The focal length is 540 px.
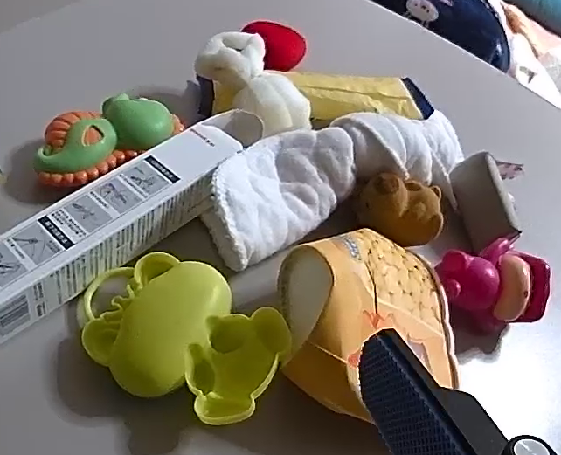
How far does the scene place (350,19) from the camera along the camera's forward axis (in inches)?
18.98

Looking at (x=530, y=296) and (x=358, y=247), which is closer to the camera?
(x=358, y=247)

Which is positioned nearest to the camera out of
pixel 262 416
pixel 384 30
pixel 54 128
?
pixel 262 416

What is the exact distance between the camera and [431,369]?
0.21 metres

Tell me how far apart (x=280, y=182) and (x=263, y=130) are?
0.04m

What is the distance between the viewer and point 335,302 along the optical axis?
18.4 cm

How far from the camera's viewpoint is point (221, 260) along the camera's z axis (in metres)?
0.24

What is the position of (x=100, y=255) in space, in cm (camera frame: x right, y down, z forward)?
(-6.9, 1.1, 20.0)

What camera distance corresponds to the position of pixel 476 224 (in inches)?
11.65

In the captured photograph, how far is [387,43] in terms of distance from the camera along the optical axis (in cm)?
47.0

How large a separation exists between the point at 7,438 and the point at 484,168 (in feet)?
0.90

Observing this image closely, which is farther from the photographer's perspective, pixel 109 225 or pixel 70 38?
pixel 70 38

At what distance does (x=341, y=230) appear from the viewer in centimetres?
28.3

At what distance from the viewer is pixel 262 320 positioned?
0.627 feet

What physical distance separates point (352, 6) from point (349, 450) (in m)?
0.44

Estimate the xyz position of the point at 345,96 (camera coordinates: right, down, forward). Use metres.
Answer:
(0.042, -0.079, 0.324)

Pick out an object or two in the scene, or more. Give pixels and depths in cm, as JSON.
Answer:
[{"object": "cloth", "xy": [315, 176], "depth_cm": 25.5}, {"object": "white box", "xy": [88, 236], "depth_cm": 19.3}]

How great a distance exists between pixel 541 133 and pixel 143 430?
1.396ft
